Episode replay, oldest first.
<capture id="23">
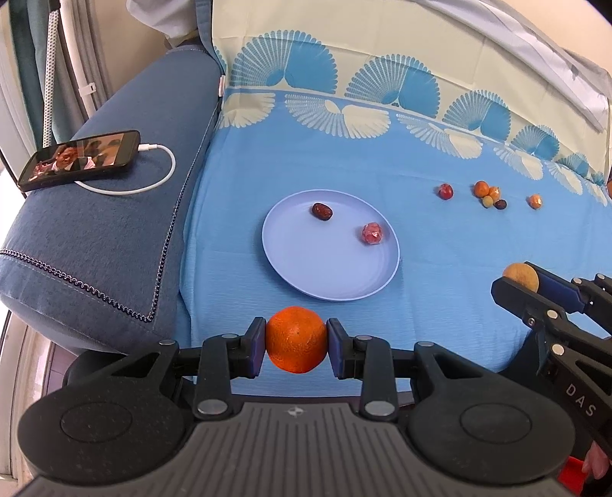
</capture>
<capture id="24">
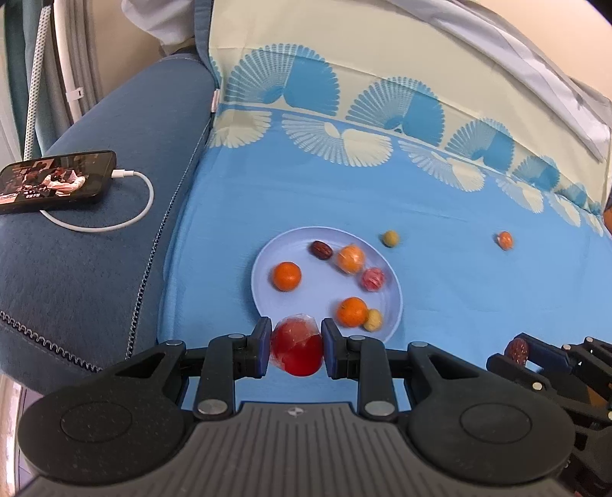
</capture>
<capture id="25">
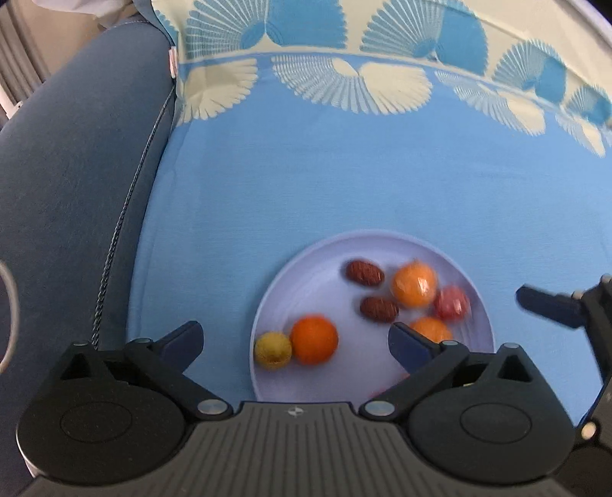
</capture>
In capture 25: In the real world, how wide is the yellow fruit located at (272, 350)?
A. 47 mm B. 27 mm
B. 27 mm

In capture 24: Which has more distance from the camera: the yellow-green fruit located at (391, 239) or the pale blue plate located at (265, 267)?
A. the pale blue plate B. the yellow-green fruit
B. the yellow-green fruit

